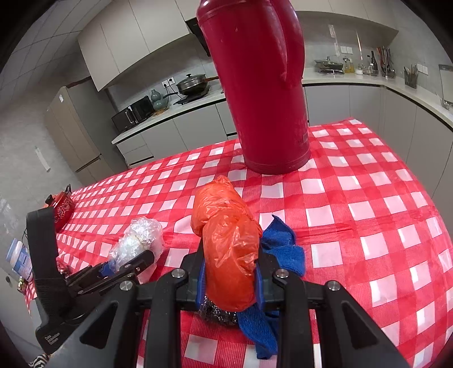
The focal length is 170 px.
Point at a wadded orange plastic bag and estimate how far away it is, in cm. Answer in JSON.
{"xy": [222, 219], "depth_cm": 10.6}
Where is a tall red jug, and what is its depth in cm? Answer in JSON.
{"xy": [274, 107], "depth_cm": 21.3}
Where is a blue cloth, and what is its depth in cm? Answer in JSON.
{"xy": [260, 326], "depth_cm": 10.5}
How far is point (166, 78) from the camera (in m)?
1.65
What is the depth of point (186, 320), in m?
0.15
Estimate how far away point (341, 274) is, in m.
0.14
